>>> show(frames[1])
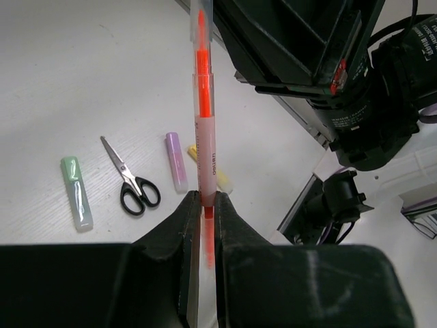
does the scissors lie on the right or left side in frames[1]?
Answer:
left
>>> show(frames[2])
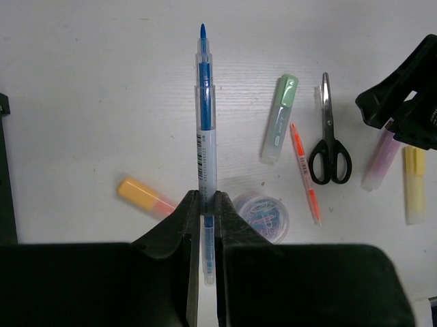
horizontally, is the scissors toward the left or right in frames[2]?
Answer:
right
